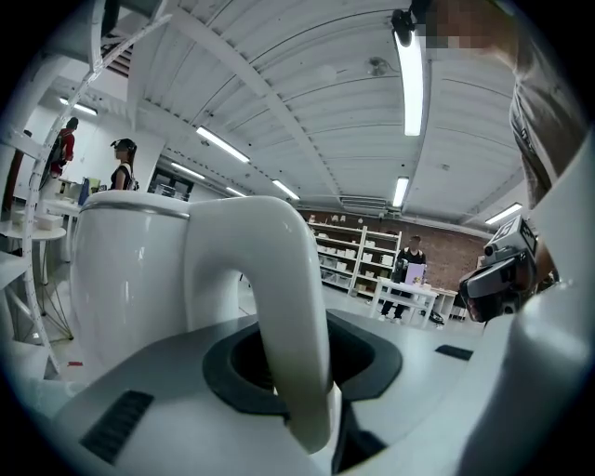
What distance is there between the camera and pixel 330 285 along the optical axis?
4240mm

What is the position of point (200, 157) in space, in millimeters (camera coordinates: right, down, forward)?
(-3070, -2544, 3542)

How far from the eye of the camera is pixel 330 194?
4199 millimetres

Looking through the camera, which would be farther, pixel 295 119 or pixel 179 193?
pixel 179 193

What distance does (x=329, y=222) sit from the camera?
4.498 meters

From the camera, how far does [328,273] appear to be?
165.27 inches

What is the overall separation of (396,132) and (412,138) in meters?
0.269

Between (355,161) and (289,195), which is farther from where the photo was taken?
(289,195)

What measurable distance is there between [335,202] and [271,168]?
2.241 m

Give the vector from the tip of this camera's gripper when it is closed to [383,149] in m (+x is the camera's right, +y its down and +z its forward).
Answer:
(1.474, -1.595, 1.857)

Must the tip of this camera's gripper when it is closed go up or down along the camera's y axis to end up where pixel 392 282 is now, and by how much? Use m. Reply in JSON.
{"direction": "down", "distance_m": 0.550}

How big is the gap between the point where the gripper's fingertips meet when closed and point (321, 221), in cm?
462.8

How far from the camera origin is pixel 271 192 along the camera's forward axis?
4969 millimetres

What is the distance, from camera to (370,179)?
2.950 metres

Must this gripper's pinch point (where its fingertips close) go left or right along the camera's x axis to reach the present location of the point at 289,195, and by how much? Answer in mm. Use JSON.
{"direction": "left", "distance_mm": 299}

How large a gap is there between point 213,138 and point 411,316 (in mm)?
4576

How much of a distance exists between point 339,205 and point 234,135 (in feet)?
11.739

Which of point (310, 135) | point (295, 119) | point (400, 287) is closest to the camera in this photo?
point (400, 287)

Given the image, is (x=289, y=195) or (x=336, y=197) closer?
(x=336, y=197)

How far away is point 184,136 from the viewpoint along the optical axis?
248.0 cm

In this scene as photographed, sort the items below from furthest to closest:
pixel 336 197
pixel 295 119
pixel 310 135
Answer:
pixel 336 197, pixel 310 135, pixel 295 119

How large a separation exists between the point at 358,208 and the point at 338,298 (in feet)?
8.841

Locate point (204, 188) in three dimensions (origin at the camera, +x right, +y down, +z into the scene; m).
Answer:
(-3.582, -1.910, 4.622)

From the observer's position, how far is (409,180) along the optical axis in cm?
234.5

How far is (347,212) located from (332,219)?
0.544 meters

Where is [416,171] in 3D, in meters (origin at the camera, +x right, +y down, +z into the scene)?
(2.014, -1.138, 1.840)

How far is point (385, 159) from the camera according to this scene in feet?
7.146
